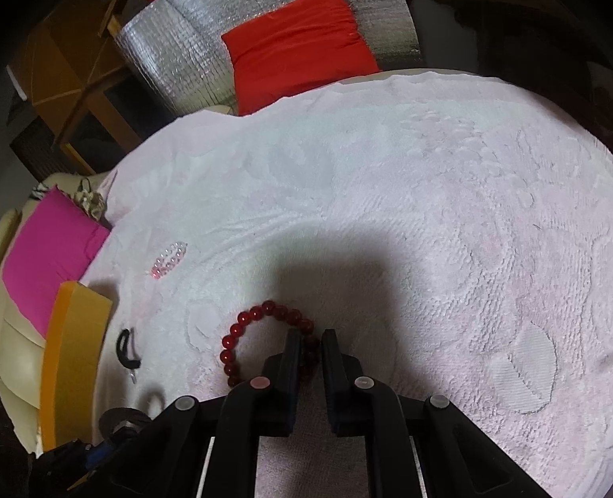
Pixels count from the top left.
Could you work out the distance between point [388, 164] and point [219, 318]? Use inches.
7.1 in.

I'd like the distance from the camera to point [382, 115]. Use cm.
24.8 cm.

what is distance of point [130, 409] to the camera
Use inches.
4.3 in.

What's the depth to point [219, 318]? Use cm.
16.1 cm.

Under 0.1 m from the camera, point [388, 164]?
Nope.

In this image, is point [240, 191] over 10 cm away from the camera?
Yep.

